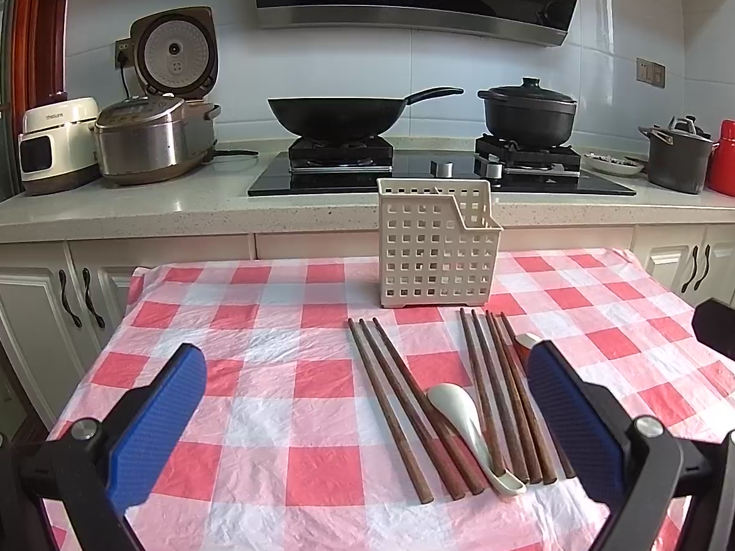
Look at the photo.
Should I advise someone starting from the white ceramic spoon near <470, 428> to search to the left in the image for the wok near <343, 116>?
yes
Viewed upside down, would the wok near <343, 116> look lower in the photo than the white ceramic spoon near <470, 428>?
yes
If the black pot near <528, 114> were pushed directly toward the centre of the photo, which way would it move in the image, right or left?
left
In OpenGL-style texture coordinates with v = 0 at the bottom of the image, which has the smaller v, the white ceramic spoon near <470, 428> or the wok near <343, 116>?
the white ceramic spoon
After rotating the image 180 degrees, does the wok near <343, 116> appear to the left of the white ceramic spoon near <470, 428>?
no
